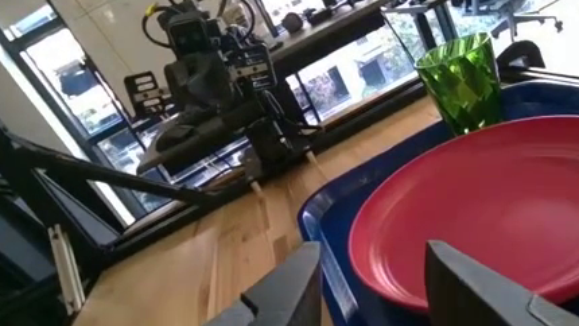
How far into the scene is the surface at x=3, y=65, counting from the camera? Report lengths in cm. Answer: 333.4
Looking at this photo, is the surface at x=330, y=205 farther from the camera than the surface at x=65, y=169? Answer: nope
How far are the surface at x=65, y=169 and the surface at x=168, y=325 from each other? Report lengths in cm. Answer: 36.1
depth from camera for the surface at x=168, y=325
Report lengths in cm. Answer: 50.9
